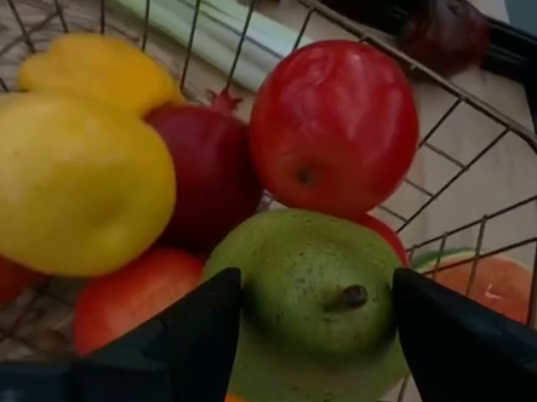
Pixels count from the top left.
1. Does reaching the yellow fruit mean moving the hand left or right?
left
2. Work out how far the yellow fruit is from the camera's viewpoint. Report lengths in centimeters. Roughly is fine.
13 centimetres
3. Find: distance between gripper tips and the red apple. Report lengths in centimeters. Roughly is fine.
8 centimetres
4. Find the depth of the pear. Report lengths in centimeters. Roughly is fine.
9 centimetres
